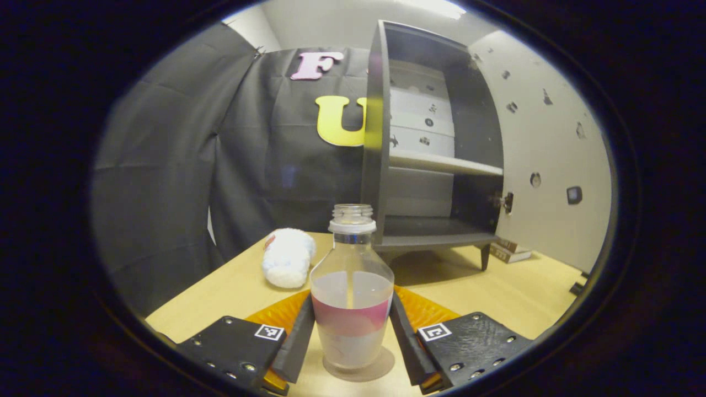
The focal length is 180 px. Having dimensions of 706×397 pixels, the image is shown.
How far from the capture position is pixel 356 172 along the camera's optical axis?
30.53 inches

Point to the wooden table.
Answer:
(513, 292)

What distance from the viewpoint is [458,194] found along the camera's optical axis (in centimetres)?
58.7

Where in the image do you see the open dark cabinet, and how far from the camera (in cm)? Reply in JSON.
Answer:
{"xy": [435, 148], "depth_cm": 61.4}

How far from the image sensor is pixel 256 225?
76.2 centimetres

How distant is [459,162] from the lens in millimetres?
345

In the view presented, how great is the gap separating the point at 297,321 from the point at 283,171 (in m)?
0.768

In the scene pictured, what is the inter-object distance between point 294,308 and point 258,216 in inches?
30.79

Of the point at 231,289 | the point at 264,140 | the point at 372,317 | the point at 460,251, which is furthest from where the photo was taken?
the point at 264,140

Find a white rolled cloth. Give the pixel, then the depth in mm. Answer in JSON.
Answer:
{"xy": [287, 257], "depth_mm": 330}

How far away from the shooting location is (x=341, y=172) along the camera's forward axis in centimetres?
77.3

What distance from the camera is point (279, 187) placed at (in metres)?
0.767

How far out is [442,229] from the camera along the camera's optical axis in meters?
0.447

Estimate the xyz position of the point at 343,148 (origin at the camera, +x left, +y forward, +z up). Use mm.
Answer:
(41, 761, 275)

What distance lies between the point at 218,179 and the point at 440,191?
998 mm

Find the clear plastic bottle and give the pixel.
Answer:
[352,292]

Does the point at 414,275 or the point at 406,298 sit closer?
the point at 406,298

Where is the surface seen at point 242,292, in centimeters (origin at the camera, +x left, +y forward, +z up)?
(24.1, 28.2, -22.7)

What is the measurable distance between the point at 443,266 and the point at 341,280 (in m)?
0.523

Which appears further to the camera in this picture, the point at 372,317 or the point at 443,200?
the point at 443,200

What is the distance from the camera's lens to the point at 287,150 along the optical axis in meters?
0.747
